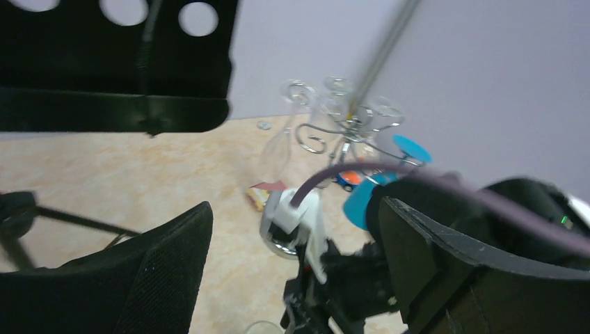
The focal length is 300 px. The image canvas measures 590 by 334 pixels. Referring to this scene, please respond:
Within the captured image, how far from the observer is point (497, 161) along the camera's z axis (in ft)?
2.566

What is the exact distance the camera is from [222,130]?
0.867 meters

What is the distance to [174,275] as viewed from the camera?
0.331ft

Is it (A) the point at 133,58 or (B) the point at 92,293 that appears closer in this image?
(B) the point at 92,293

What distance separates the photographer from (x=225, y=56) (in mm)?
217

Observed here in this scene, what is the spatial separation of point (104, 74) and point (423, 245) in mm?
208

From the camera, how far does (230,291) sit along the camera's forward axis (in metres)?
0.576

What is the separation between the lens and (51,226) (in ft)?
1.795

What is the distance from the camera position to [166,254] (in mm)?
95

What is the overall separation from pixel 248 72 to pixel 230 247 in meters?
0.464

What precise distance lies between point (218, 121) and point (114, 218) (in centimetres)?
49.8

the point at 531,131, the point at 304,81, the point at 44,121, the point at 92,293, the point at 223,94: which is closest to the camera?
the point at 92,293

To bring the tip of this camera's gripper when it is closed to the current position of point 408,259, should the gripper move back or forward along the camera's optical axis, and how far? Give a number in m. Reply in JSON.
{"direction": "back", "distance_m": 0.039}

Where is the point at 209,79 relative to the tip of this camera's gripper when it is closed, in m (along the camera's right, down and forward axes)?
(-0.067, -0.084, 0.074)

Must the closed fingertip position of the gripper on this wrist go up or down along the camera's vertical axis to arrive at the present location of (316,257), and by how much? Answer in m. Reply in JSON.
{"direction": "down", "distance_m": 0.058}

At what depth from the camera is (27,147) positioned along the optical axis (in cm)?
63.3

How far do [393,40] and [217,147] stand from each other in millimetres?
651

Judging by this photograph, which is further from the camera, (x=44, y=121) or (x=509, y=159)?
(x=509, y=159)

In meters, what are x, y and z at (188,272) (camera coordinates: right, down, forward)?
(-0.042, 0.040, 0.113)

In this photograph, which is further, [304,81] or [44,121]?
[304,81]

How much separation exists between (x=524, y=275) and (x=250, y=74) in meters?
0.839

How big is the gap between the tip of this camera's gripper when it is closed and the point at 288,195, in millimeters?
111

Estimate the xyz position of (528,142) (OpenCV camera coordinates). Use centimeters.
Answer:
(55.2, -6.0, 71.8)

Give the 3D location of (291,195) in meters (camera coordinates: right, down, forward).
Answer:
(-0.007, 0.025, 0.258)

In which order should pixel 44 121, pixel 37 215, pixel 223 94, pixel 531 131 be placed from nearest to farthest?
pixel 44 121, pixel 223 94, pixel 37 215, pixel 531 131

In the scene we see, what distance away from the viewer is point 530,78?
69.4cm

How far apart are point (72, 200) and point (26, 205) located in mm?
334
